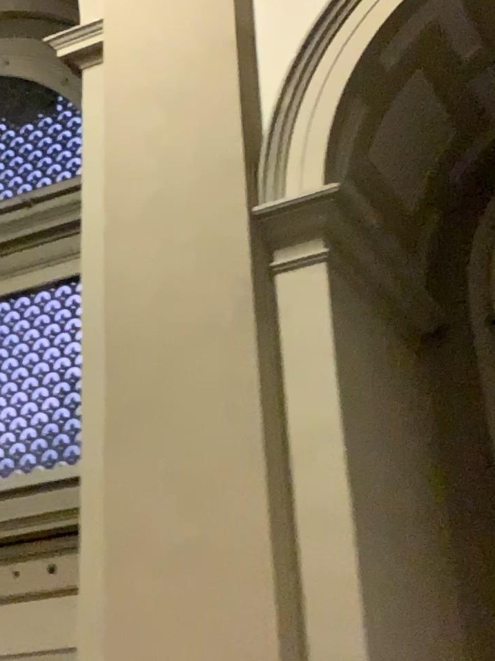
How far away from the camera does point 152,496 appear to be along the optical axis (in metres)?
3.27

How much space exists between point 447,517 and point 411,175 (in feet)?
4.09

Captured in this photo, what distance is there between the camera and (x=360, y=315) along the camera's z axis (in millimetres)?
3539

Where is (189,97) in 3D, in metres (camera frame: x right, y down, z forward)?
(-0.20, -0.79, 3.72)

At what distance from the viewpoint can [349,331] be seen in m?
3.42

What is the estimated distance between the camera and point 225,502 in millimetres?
3160

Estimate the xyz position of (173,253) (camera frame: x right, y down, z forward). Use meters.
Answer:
(-0.24, -0.25, 3.52)

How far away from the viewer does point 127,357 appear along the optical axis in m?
3.48

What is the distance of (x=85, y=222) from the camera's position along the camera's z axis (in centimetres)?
375

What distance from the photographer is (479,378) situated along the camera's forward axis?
166 inches

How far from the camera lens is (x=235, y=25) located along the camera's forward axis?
3.83 metres

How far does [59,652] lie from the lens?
15.7ft

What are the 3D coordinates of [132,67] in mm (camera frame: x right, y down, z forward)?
(-410, -940, 3888)
